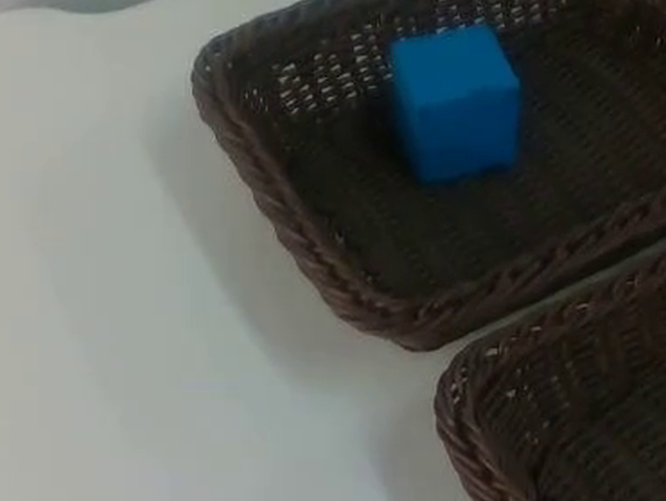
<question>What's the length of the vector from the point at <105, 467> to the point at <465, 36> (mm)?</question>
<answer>258 mm</answer>
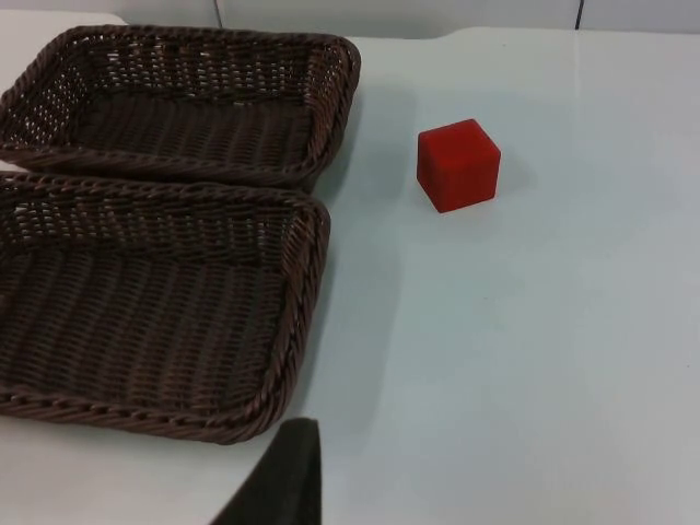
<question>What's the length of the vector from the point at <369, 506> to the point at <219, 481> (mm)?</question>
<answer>92 mm</answer>
